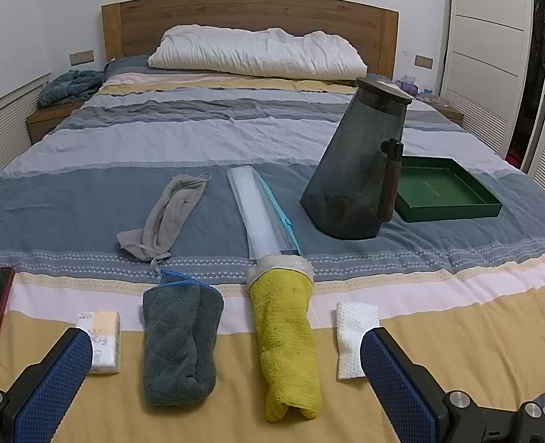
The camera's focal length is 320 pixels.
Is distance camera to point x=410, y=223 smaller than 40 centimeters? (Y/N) N
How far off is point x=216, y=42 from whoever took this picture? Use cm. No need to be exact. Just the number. 132
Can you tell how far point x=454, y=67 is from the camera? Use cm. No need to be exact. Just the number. 167
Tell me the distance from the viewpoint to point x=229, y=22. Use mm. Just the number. 1537
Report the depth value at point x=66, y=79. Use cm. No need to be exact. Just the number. 143
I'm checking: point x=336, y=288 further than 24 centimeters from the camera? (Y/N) Y
